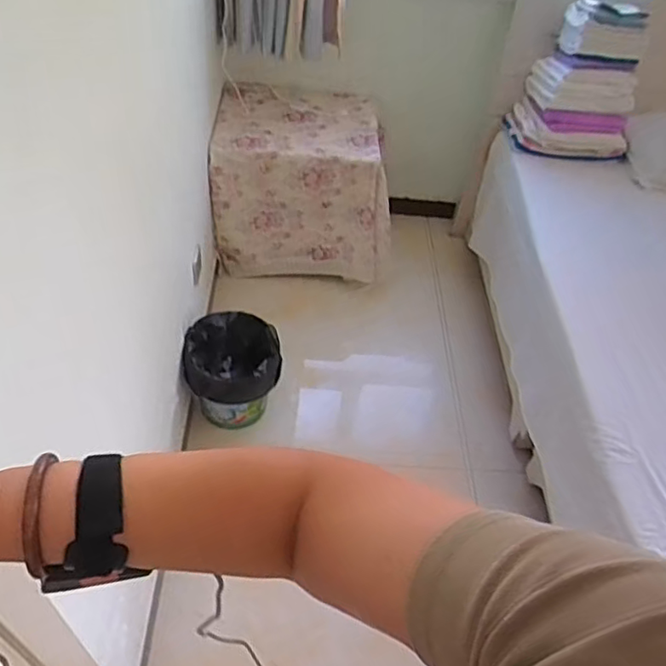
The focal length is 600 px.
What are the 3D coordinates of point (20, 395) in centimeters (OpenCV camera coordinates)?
(-57.0, 11.4, 109.0)

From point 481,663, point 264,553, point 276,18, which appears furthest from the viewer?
point 276,18

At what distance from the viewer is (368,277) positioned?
6.869 feet

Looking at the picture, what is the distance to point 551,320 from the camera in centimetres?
140.1

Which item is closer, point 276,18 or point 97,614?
point 97,614

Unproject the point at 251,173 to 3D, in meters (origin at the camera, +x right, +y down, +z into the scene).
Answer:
(-0.250, -0.491, 1.836)

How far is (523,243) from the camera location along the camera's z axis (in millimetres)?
1604

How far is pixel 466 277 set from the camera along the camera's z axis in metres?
2.237

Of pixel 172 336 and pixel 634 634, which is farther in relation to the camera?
pixel 172 336

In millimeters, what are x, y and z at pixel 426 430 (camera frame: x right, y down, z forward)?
(317, 332, 2031)

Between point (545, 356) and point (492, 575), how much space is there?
122.5cm

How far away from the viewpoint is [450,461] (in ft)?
6.066

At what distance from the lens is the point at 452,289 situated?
2.059 m

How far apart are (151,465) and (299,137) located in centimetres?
159.1

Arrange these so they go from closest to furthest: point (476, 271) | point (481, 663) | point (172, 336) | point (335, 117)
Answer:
point (481, 663)
point (172, 336)
point (335, 117)
point (476, 271)

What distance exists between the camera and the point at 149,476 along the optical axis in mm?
354

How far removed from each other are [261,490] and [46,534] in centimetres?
12.5

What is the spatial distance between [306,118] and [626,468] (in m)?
1.363

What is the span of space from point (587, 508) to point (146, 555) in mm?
1162

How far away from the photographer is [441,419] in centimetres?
190.5

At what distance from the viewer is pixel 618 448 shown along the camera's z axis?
3.943 feet

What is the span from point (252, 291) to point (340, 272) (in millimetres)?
331

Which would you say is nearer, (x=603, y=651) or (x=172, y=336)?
(x=603, y=651)
